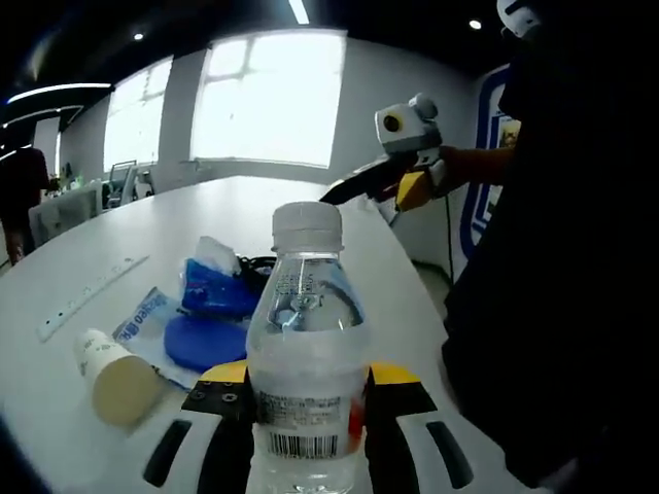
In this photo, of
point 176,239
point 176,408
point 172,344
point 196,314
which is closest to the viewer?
point 176,408

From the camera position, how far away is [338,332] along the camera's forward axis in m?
0.072

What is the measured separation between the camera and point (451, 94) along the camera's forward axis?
1.460 m

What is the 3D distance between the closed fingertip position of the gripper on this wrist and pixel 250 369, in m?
0.054

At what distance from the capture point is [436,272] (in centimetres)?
215.4

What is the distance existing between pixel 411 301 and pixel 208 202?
0.772 metres

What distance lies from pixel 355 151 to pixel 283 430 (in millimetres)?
2354

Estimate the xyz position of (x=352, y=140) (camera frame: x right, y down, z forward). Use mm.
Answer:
(326, -1245, 2006)

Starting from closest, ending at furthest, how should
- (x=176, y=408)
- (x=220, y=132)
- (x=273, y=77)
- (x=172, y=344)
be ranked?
(x=176, y=408) → (x=172, y=344) → (x=273, y=77) → (x=220, y=132)

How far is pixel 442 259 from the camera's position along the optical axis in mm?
2207

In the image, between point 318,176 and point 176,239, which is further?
point 318,176

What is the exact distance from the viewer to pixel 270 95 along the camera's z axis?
1928 mm

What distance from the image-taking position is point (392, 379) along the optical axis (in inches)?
3.25

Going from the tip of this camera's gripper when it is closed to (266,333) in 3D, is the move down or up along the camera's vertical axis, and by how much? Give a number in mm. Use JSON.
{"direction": "up", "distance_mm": 25}

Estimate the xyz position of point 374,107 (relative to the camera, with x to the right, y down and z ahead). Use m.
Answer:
(0.544, -1.566, 1.788)

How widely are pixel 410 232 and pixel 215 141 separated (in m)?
2.595

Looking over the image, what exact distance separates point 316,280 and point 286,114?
2.578m

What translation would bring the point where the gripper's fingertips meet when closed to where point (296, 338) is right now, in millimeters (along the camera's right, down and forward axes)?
(-6, -25, -55)

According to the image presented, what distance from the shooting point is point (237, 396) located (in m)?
0.069

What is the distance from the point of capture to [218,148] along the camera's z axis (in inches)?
90.41

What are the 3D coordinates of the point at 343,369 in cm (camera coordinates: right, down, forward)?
(0.8, 3.8, 7.0)

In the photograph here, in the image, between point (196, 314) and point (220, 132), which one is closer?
point (196, 314)

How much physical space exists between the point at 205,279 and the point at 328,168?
2.205 meters

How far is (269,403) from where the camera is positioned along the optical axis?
0.070m

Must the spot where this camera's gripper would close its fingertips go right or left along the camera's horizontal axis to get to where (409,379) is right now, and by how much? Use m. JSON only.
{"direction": "right", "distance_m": 0.042}

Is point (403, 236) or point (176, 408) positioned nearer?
point (176, 408)

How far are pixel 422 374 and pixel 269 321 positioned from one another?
0.231 meters
